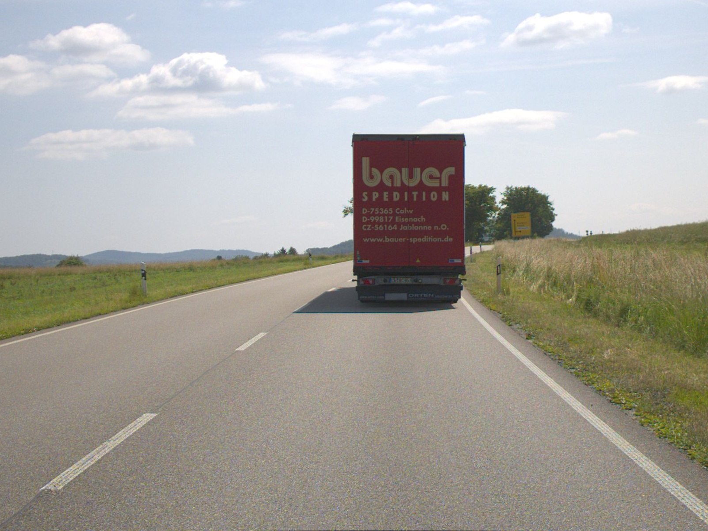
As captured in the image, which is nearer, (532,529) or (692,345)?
(532,529)

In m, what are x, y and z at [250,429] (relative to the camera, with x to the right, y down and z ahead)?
(-0.85, 1.34, 12.45)

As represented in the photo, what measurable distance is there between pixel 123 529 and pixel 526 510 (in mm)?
2311

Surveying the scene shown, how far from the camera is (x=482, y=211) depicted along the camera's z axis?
3364cm

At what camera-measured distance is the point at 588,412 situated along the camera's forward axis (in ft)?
45.5

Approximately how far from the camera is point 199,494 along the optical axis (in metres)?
9.27

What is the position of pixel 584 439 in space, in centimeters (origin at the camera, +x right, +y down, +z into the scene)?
(180, 135, 1181)

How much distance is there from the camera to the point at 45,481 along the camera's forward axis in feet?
32.3

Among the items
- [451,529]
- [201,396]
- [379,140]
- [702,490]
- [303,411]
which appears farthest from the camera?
[379,140]

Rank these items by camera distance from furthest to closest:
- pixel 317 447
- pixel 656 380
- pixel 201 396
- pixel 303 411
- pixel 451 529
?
pixel 656 380 → pixel 201 396 → pixel 303 411 → pixel 317 447 → pixel 451 529

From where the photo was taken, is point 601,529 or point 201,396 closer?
point 601,529

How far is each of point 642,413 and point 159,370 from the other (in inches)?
261

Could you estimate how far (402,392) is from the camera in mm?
15445

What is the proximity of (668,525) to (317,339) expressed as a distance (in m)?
15.9

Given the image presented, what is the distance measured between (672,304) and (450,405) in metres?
11.2

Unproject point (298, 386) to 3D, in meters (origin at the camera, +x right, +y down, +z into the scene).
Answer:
(-0.59, 1.28, 16.22)

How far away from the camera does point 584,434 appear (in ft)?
40.2

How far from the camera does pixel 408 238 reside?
33662mm

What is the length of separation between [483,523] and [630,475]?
2067 millimetres

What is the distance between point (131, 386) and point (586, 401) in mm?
4881

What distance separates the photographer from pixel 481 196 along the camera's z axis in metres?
33.3

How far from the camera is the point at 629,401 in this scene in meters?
14.8

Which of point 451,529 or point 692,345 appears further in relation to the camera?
point 692,345
